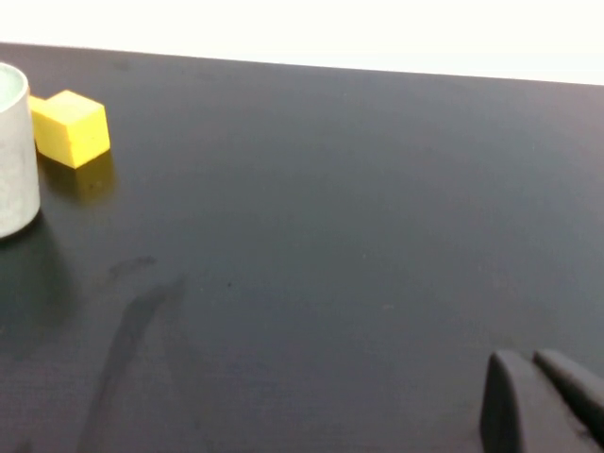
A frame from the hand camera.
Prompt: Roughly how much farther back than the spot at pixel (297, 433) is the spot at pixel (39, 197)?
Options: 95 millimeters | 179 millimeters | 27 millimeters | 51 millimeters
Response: 95 millimeters

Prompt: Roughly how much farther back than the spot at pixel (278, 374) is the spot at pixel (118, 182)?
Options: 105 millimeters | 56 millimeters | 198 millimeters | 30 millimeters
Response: 105 millimeters

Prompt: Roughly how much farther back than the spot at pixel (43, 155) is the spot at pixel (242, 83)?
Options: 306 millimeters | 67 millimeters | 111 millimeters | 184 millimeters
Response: 111 millimeters

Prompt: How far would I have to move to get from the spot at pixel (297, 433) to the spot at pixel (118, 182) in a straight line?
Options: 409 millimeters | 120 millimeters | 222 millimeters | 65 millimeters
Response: 222 millimeters

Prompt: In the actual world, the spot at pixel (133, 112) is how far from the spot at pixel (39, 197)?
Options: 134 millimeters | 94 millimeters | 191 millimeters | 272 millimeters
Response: 134 millimeters

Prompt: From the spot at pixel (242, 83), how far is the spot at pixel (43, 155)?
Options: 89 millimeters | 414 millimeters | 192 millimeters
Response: 192 millimeters

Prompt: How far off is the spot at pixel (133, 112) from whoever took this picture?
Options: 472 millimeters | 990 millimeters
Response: 472 millimeters

